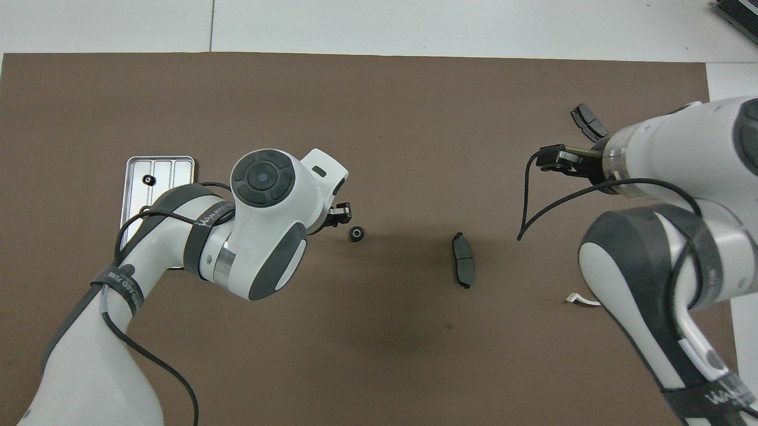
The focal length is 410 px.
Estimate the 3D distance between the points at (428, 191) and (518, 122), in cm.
25.9
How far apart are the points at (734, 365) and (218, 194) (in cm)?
85.9
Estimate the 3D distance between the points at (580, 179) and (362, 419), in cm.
68.9
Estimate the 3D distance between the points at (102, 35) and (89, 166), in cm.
31.0
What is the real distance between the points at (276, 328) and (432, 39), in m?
0.732
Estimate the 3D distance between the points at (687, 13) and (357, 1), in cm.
78.3
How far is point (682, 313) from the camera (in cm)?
30.9
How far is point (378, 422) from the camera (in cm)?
82.1
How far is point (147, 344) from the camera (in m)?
0.413
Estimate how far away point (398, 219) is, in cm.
88.1
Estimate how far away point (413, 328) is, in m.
0.848
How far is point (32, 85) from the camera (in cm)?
92.8
